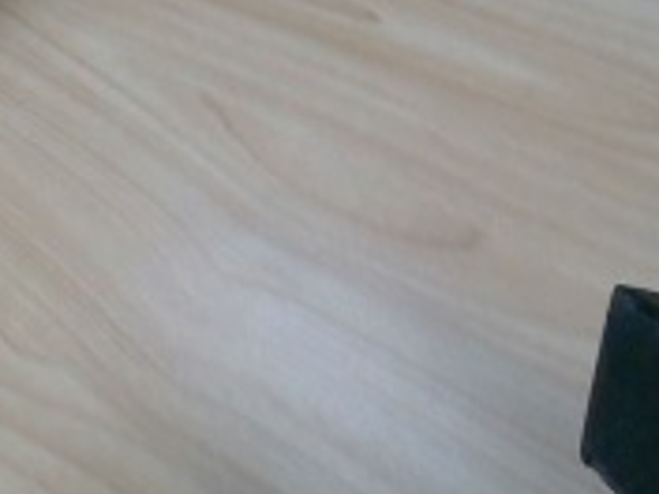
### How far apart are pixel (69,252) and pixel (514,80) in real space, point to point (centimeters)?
Approximately 13.9 centimeters.

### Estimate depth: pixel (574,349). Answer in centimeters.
Approximately 19.8 centimeters.

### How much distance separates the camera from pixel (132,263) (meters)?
Approximately 0.220 meters.

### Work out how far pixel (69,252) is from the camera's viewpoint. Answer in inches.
Approximately 8.8 inches.

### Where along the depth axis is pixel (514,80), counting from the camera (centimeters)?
Approximately 25.3 centimeters.

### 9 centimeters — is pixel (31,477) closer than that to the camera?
No.

